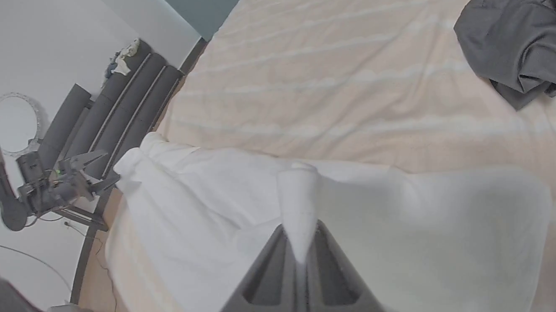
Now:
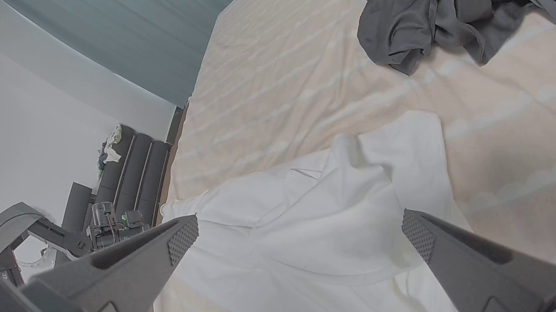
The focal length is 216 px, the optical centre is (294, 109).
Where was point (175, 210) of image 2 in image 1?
[154, 150]
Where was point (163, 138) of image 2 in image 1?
[178, 65]
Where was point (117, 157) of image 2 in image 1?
[126, 70]
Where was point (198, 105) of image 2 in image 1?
[222, 42]
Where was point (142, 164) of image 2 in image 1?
[148, 84]
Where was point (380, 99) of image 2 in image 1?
[472, 127]
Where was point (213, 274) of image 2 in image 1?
[174, 252]
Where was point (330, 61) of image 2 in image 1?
[410, 46]
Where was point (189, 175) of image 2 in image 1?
[185, 118]
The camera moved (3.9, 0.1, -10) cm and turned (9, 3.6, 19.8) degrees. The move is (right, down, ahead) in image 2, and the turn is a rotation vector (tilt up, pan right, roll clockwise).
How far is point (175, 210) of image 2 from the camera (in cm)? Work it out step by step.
Same point in image 1: (154, 150)
Lens distortion: too large to triangulate
Estimated depth ~ 47.0 cm
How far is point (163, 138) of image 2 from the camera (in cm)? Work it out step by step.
Same point in image 1: (178, 65)
Lens distortion: too large to triangulate
Estimated depth ~ 198.5 cm
